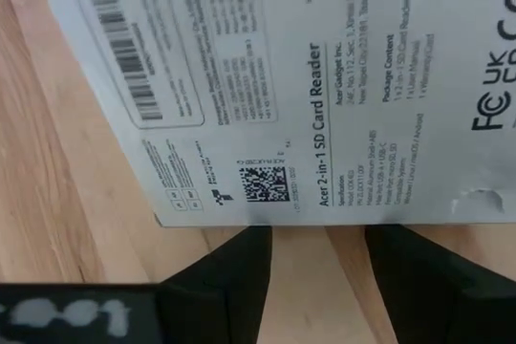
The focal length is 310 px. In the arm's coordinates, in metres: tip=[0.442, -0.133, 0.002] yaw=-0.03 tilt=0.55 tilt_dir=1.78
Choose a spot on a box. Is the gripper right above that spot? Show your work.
Box: pixel (304, 111)
Spot straight below the gripper: (323, 228)
Gap right in the picture: about -0.001 m
Gap up in the picture: about 0.025 m
Picture right, in the arm's axes = (cos(yaw), sin(yaw)) = (cos(-0.03), sin(-0.03)) = (1.000, -0.030)
Picture up, in the arm's axes = (-sin(yaw), cos(yaw)) = (0.030, 1.000)
Move = gap right * picture right + gap up * picture up = -0.001 * (1.000, -0.030) + 0.025 * (0.030, 1.000) = (0.000, 0.025) m
New position = tip + move = (0.442, -0.133) + (0.000, 0.025) = (0.442, -0.108) m
Distance to move = sqrt(0.000^2 + 0.025^2) = 0.025 m
Lined up (within 0.02 m)? 0.025 >= 0.02, so no
